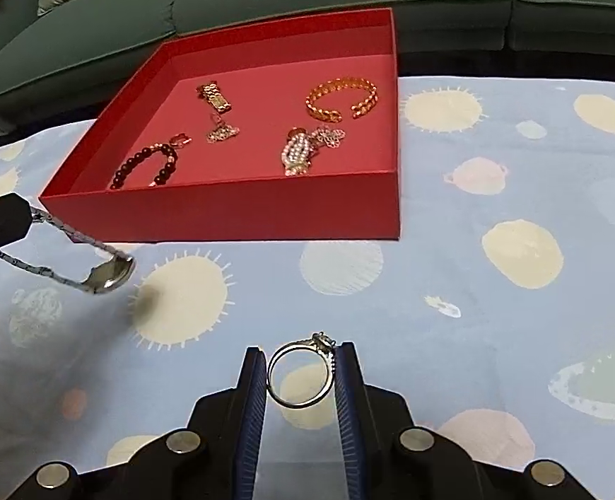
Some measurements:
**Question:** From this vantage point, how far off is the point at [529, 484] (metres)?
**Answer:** about 0.064 metres

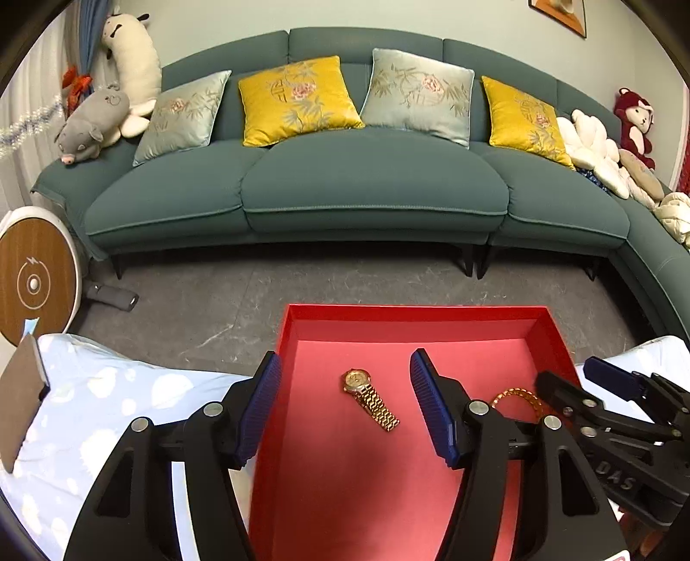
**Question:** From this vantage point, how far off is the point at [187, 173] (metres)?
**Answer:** about 0.629 metres

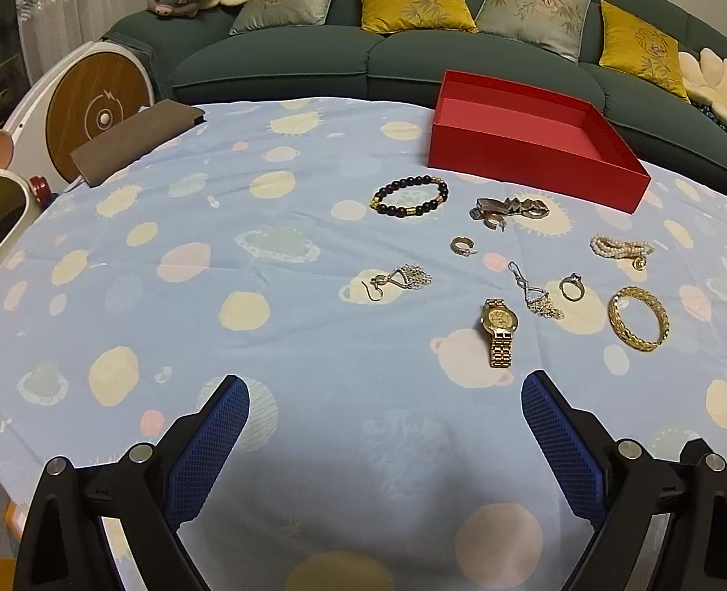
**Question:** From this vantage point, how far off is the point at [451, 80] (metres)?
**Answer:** about 0.442 metres

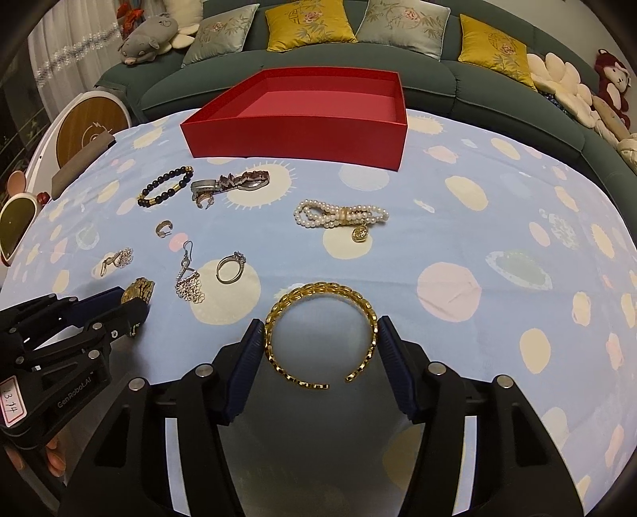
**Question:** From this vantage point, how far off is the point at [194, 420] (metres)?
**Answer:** about 0.045 metres

